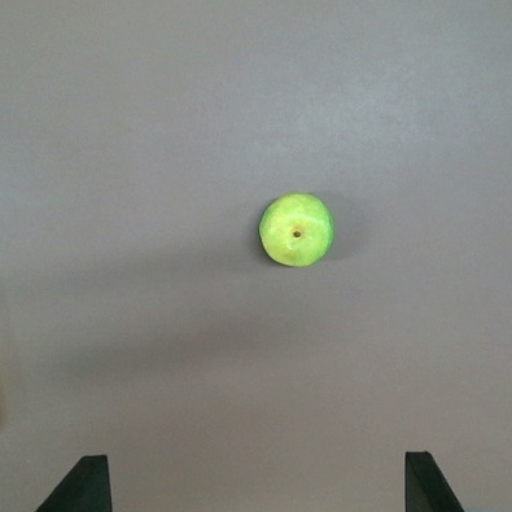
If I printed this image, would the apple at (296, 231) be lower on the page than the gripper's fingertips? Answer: no
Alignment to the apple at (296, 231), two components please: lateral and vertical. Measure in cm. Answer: 2 right / 7 up
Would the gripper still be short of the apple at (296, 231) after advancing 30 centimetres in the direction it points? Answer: yes
